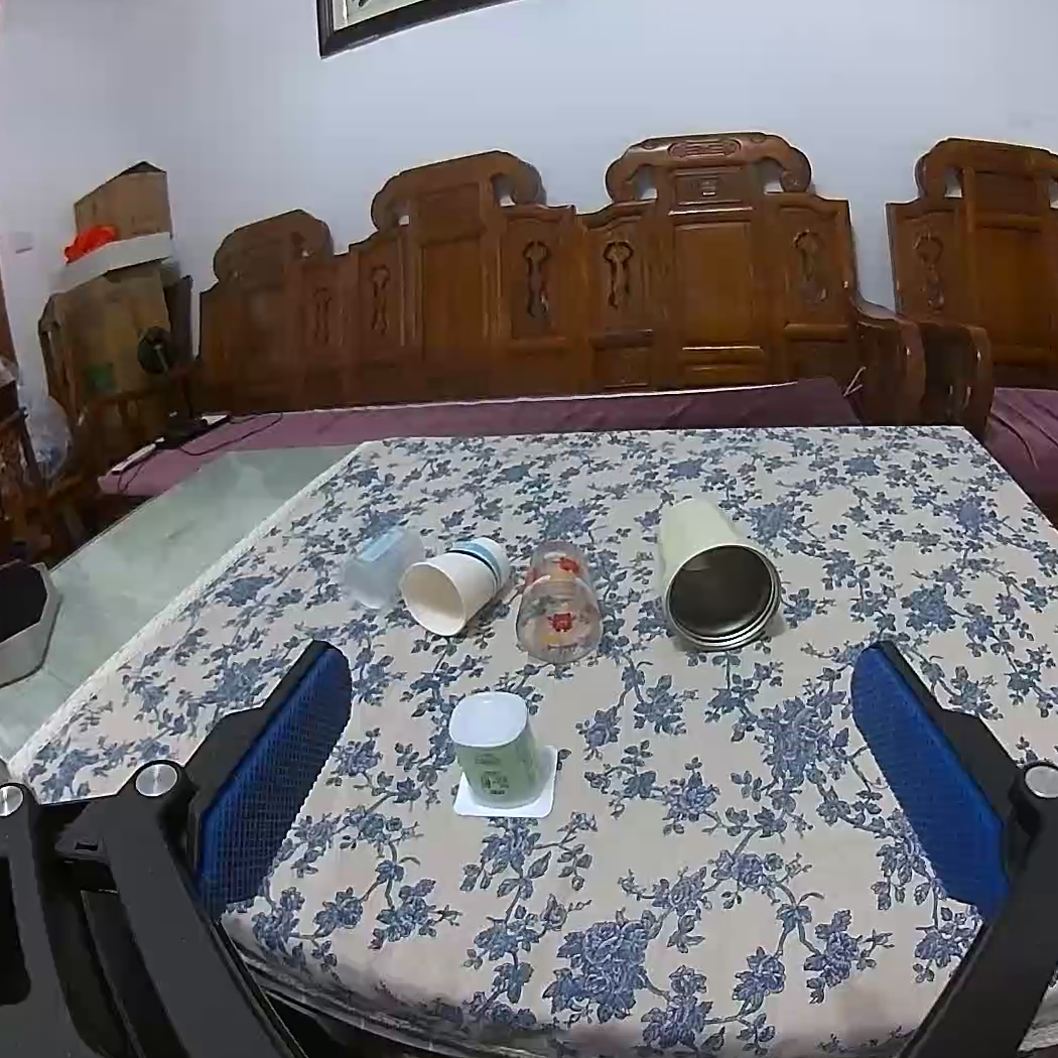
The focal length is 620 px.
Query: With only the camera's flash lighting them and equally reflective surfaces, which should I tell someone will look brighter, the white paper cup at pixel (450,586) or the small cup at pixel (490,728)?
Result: The small cup
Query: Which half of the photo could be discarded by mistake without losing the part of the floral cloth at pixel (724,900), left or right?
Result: Left
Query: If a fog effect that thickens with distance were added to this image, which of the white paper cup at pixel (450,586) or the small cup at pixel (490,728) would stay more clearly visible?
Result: The small cup
